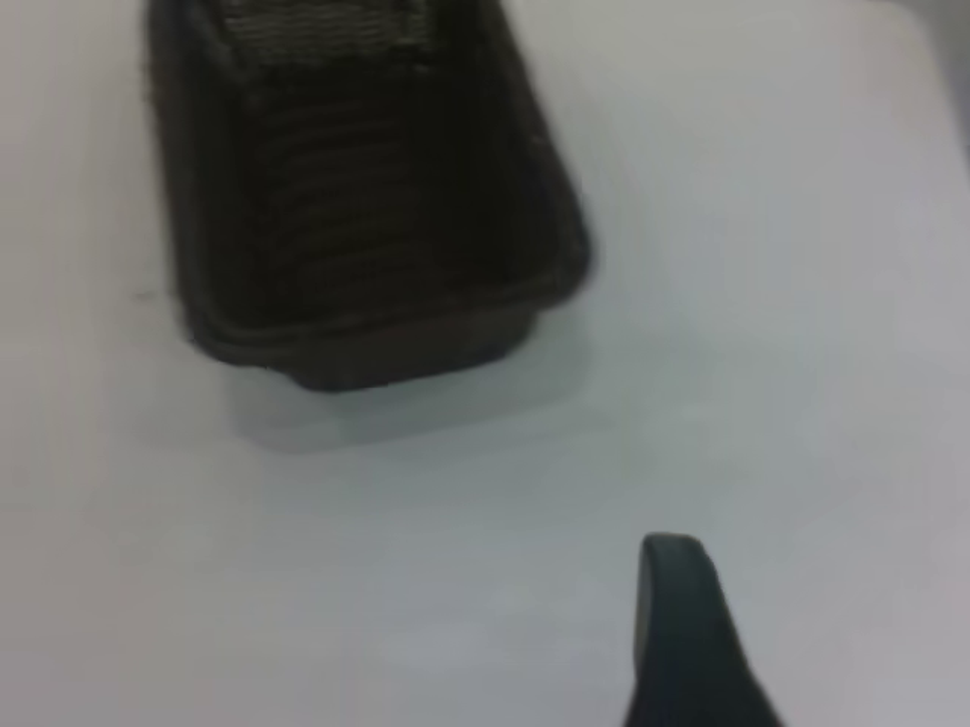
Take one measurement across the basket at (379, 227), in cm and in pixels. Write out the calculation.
Physical size: about 18.2 cm
Edge pixels: (169, 205), (558, 156)
Size in the image = sqrt((558 - 169)^2 + (205 - 156)^2) = 392 px
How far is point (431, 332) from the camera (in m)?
0.41
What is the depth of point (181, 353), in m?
0.52
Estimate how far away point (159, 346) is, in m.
0.52
